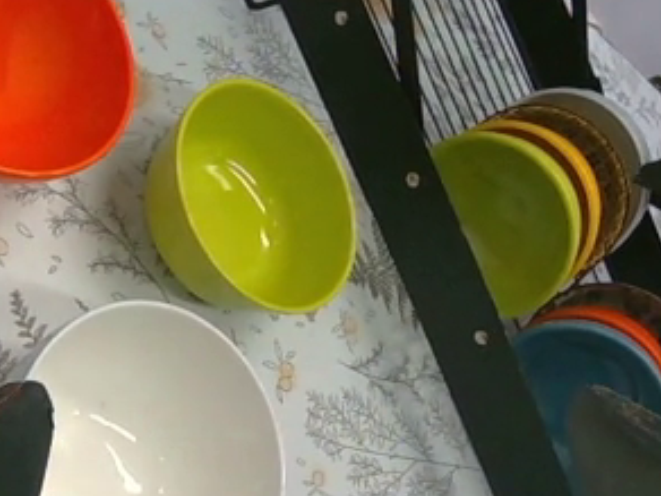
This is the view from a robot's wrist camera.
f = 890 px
Find the distance between the point at [308, 229] and the camera.
(A) 0.454 m (B) 0.240 m
Answer: (A)
Q: distance between the point at [401, 397] and the point at [456, 238]?
(A) 0.071 m (B) 0.104 m
Answer: (B)
Tell me whether the point at [544, 488] is closer to the camera than the point at [21, 479].
(A) Yes (B) No
Answer: (B)
Tell me how far into the scene the point at [401, 397] sits, measured from the camera.
(A) 0.820 m (B) 0.522 m
Answer: (B)
